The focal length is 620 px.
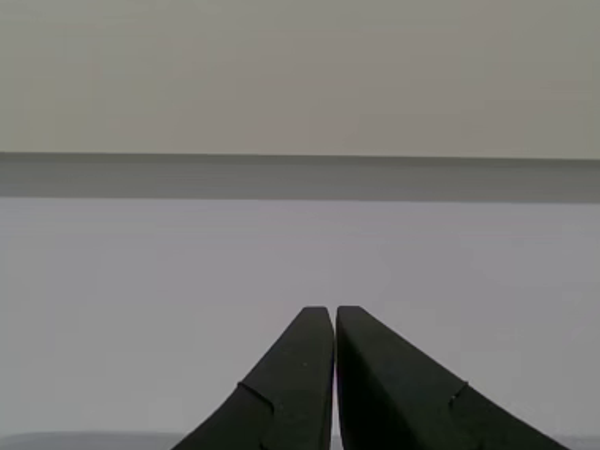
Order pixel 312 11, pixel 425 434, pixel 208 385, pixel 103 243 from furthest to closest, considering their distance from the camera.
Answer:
1. pixel 208 385
2. pixel 103 243
3. pixel 312 11
4. pixel 425 434

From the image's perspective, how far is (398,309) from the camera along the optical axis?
552 millimetres

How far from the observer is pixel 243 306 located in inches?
21.41

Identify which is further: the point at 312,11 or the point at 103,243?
the point at 103,243

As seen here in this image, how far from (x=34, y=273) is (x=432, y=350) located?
0.358 m

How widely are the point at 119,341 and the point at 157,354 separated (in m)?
0.036

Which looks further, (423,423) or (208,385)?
(208,385)

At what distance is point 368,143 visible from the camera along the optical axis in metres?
0.458

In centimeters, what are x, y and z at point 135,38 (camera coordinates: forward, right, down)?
(42.2, -11.3, -12.7)

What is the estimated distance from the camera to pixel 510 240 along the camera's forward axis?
53.6cm

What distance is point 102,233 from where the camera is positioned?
0.515 meters

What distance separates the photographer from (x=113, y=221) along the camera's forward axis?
512 mm

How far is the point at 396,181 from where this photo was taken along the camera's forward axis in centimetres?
51.5

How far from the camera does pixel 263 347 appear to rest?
558 mm

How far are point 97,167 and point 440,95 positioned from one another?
0.272 metres

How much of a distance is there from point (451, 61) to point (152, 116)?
214 millimetres

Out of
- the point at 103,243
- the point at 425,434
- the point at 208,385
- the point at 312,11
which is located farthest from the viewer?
the point at 208,385

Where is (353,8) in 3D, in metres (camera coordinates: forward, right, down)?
(0.423, 0.036, -0.146)

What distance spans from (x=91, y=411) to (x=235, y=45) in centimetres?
36.2

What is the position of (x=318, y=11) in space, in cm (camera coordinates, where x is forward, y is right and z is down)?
(42.2, 1.2, -14.3)

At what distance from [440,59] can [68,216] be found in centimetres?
31.7

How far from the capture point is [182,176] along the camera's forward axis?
503 mm

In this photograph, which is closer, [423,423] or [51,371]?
[423,423]
